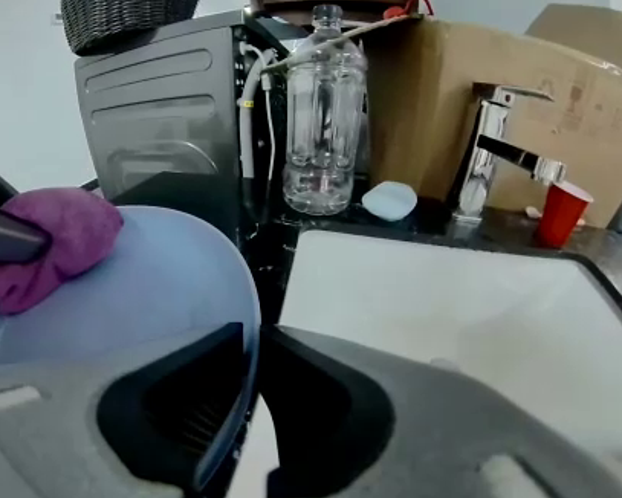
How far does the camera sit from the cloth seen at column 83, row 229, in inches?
about 5 inches
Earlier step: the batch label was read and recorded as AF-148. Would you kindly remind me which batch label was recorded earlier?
The batch label recorded earlier was AF-148.
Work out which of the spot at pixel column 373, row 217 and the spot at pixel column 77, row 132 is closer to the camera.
the spot at pixel column 373, row 217
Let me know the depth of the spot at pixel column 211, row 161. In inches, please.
about 18 inches
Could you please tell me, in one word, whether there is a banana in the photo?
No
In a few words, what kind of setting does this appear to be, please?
A countertop with a sink
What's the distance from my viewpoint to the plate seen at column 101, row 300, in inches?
about 5 inches
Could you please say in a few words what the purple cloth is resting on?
A light blue plate
